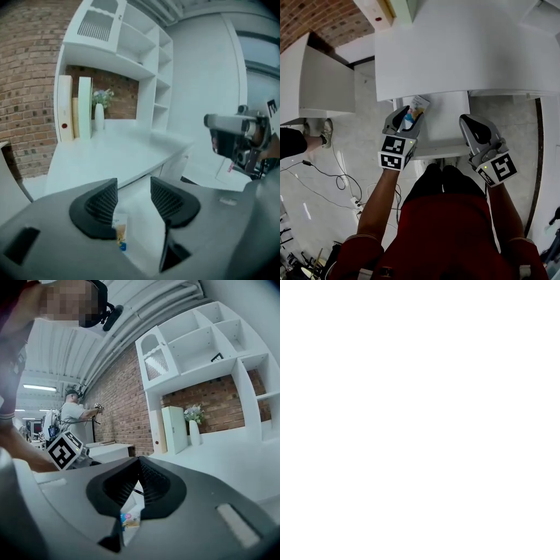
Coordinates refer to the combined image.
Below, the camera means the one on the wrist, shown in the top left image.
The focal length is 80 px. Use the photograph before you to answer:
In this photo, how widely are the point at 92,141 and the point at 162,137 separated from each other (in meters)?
0.476

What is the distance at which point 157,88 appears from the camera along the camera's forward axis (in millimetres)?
917

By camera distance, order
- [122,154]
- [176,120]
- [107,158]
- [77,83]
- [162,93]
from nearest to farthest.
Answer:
[107,158] → [122,154] → [77,83] → [162,93] → [176,120]

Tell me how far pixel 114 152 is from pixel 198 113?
3.612ft

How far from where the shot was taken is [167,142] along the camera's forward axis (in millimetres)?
506

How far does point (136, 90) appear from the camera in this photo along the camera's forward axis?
0.885 meters

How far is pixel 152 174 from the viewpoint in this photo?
403 mm

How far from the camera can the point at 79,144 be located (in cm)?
32.8

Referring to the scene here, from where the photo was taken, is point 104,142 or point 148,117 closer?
point 104,142

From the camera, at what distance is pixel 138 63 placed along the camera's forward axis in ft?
2.170

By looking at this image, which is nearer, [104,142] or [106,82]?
[104,142]

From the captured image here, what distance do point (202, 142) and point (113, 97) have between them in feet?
3.789

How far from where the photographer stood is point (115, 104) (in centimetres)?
76.9

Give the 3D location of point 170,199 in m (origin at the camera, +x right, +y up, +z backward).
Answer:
(0.035, -0.064, -0.077)

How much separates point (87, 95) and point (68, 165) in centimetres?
33.4

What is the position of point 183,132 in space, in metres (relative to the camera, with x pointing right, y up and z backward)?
(0.599, 0.108, -1.082)

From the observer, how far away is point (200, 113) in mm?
904
